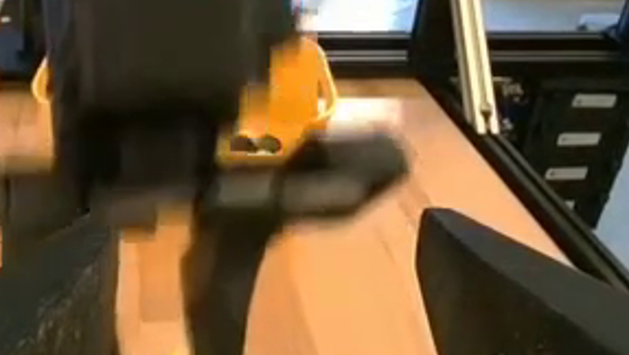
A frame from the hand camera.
> Estimate the distance from the camera to the surface at [623, 126]. In millimetres, please. Tell me briefly.
About 788 millimetres.
> the depth at the surface at [347, 235]? In millimetres, please. Tell me briefly.
494 millimetres.
> At what distance from the camera does the surface at [549, 226] appear? In millimetres, please. Tell me briefly.
That's 538 millimetres.
> Camera distance of the surface at [132, 82]? In millimetres, please. Tell me briefly.
190 millimetres from the camera.
> Compute the depth of the surface at [375, 261] in camera coordinates. In millimetres, please. Tell me briefly.
The depth is 474 millimetres.
